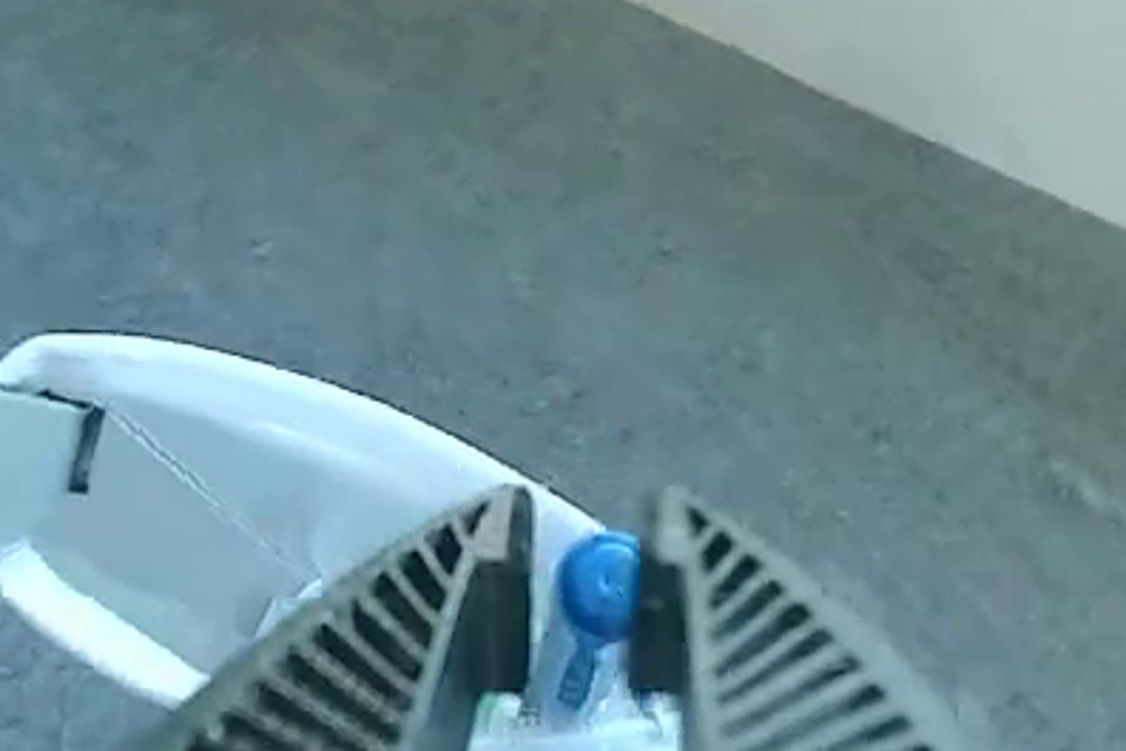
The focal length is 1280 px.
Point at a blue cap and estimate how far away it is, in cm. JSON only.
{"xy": [598, 576], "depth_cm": 12.4}
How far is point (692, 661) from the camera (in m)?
0.10
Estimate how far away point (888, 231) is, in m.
0.50
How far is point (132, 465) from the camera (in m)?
0.20
